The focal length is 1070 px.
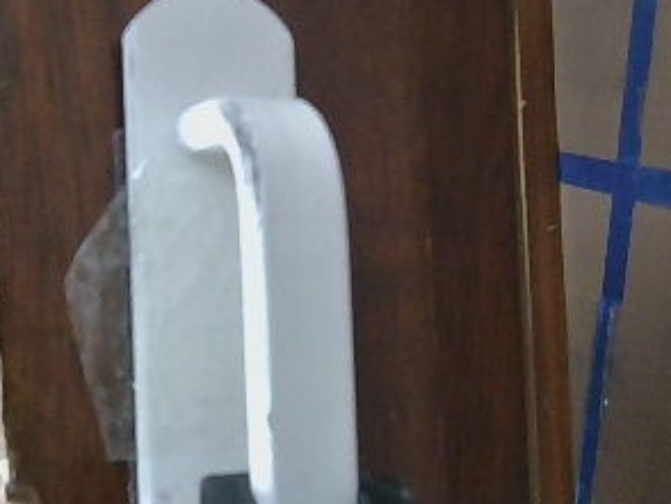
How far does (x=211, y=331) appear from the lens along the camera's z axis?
16.9 cm

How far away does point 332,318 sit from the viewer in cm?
14.9

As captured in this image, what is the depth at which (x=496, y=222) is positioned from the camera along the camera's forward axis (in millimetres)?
334

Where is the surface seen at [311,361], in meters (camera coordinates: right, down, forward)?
(-0.003, 0.015, 0.147)

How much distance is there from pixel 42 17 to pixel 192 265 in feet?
0.153

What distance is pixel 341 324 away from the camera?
15.0 centimetres

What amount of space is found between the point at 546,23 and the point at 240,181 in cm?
21.7

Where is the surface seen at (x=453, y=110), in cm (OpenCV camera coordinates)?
(3.5, -4.3, 33.0)

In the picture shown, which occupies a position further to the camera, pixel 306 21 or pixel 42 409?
pixel 306 21

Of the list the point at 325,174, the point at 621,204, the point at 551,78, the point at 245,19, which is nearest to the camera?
the point at 325,174

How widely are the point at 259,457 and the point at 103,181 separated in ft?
0.177

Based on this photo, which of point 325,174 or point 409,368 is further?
point 409,368

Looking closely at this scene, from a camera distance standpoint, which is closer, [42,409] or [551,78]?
[42,409]

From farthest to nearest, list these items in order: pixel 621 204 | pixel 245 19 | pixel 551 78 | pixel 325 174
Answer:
1. pixel 551 78
2. pixel 621 204
3. pixel 245 19
4. pixel 325 174

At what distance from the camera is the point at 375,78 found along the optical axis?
19.0 cm

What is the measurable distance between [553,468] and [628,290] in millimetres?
62

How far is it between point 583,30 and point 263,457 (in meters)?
0.225

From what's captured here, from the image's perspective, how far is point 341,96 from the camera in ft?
0.614

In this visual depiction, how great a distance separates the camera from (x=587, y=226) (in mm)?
332

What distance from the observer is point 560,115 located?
342 mm

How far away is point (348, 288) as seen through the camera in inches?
5.95

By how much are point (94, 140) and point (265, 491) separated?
0.210ft

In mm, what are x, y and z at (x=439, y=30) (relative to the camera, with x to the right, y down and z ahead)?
(31, -67, 329)
